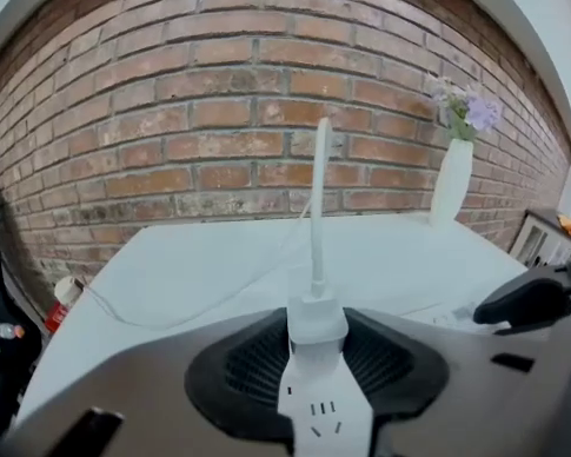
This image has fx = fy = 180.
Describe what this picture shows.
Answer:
A wide-angle view shows a white power strip between black gripper fingers in front of a white table, with a vase of purple flowers and a brick wall behind.
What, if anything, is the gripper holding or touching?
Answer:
It appears to be holding a white power strip with its cord sticking upward.
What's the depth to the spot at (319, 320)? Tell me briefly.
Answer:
Looks like 9.7 centimeters.
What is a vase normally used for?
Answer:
A vase is normally used for holding and displaying flowers.
